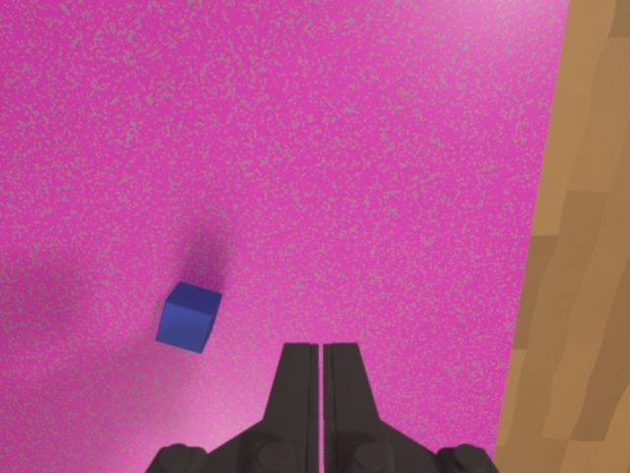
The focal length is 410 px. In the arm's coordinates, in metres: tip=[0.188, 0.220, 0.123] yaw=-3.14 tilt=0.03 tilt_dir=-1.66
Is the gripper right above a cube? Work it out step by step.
Cube: at (188, 317)
Going straight down, the gripper lands at: (319, 214)
Offset right in the image ≈ -0.070 m
Offset up in the image ≈ -0.050 m
Image right, in the arm's axes = (cos(yaw), sin(yaw)) = (cos(-3.14), sin(-3.14)) = (-1.000, -0.002)
Image up, in the arm's axes = (-sin(yaw), cos(yaw)) = (0.002, -1.000)
Move = offset right · image right + offset up · image up = -0.070 · (-1.000, -0.002) + (-0.050) · (0.002, -1.000) = (0.070, 0.050) m
New position = tip + move = (0.188, 0.220) + (0.070, 0.050) = (0.258, 0.270) m
Distance to move = √(0.070² + 0.050²) = 0.086 m
Lined up (within 0.02 m)? 0.086 ≥ 0.02, so no
